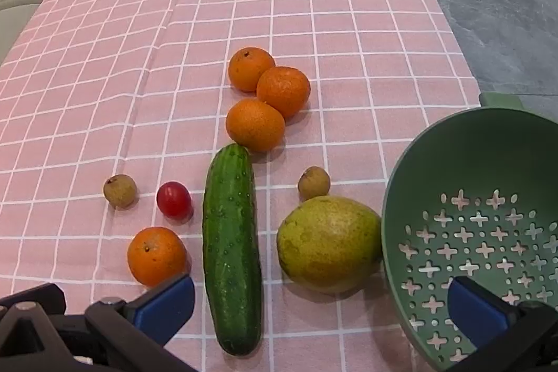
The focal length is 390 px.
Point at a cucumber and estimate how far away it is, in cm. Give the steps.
Location: (231, 246)
Opposite edges: (202, 252), (258, 248)
Span in pixels = √((258 - 202)² + (252 - 248)²) = 56 px
Physical span ≈ 3.7 cm
Depth = focal length · physical span / span in pixels = 390 · 3.7 / 56 = 25.8 cm
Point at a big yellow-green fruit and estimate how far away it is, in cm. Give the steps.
Location: (328, 246)
Opposite edges: (276, 246), (381, 242)
Span in pixels = √((381 - 276)² + (246 - 242)²) = 105 px
Physical span ≈ 6.2 cm
Depth = focal length · physical span / span in pixels = 390 · 6.2 / 105 = 23.0 cm
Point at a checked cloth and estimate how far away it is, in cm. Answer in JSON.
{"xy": [65, 125], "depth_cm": 34.3}
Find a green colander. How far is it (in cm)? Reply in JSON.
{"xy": [517, 236], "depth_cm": 28.2}
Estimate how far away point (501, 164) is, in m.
0.276
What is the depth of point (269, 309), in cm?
25.6
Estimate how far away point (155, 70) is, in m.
0.378
